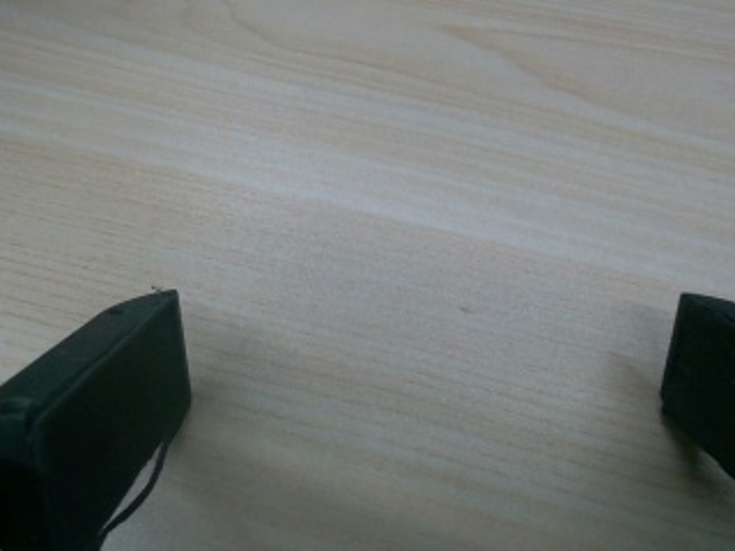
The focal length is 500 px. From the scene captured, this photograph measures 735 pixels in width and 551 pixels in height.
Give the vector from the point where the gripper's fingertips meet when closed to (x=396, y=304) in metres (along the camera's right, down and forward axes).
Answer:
(-0.005, -0.002, -0.003)

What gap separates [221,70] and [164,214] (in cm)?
5.0

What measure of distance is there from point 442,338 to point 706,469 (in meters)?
0.06

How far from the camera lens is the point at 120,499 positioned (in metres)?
0.07

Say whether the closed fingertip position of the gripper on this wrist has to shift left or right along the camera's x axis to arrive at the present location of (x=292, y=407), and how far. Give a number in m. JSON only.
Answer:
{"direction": "left", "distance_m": 0.026}

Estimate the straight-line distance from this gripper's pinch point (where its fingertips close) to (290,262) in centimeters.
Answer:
3.1

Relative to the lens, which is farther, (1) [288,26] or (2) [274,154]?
(1) [288,26]

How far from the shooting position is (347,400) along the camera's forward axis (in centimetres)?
10.0

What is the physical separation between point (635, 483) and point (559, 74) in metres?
0.11

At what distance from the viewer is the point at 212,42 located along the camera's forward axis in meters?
0.15

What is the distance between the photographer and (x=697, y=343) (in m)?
0.08

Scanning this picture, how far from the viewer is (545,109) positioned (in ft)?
0.44

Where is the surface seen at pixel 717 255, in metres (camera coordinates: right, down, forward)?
(0.081, -0.005, 0.113)

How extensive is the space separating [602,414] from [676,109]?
0.09m

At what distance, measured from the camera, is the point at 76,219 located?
0.12 m

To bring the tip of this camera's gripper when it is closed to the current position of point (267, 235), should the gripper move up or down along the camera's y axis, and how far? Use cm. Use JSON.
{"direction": "up", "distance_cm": 1.8}

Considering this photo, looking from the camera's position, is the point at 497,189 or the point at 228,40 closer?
the point at 497,189

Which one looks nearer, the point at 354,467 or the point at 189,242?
the point at 354,467

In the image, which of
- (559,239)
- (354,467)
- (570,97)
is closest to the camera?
(354,467)

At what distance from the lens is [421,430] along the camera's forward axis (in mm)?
97

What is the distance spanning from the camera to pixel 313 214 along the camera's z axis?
120mm

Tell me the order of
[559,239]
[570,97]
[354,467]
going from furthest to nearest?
1. [570,97]
2. [559,239]
3. [354,467]

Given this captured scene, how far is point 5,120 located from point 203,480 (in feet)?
0.37

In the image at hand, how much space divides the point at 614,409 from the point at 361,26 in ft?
0.42

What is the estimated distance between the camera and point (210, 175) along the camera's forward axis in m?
0.13

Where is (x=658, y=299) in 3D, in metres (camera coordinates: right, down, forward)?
(0.064, 0.005, 0.108)

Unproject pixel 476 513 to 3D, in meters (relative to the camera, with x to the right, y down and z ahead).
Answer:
(0.020, 0.043, 0.090)
